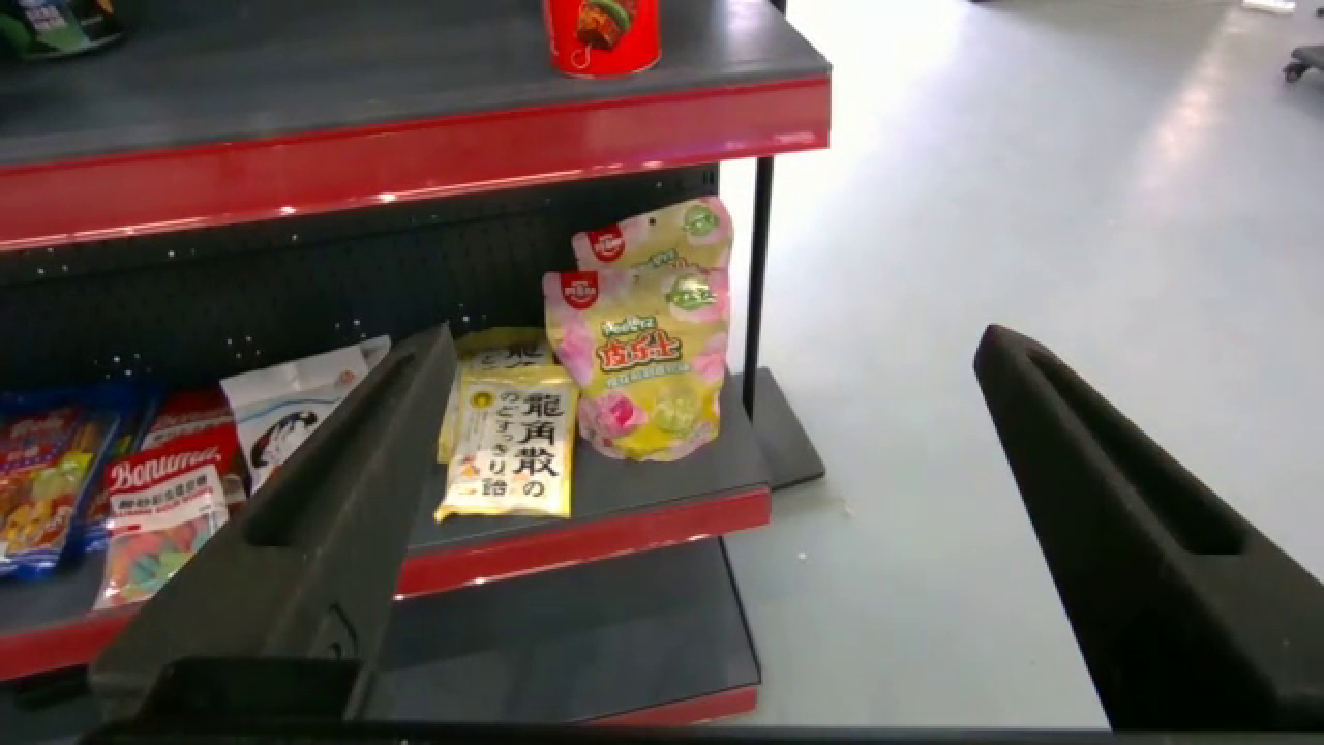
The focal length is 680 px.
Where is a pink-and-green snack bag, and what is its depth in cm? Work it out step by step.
Position in the image: (636, 321)
Edges: (568, 368), (725, 361)
Size in pixels = √((725 − 568)² + (368 − 361)²) = 157 px
Actual size ≈ 15.0 cm
Depth = focal length × actual size / size in pixels = 680 × 15.0 / 157 = 65.0 cm
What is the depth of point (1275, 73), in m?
2.477
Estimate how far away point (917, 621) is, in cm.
113.2
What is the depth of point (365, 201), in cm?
36.1
